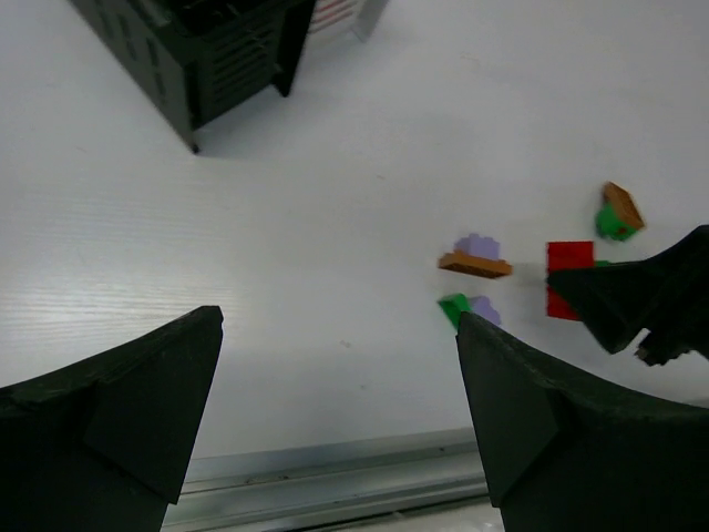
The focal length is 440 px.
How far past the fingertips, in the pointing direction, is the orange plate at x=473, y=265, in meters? approximately 0.177 meters
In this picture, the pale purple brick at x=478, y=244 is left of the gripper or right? right
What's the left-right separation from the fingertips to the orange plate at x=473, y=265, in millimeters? 114 millimeters right
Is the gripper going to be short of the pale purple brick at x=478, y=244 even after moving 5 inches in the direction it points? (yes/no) yes
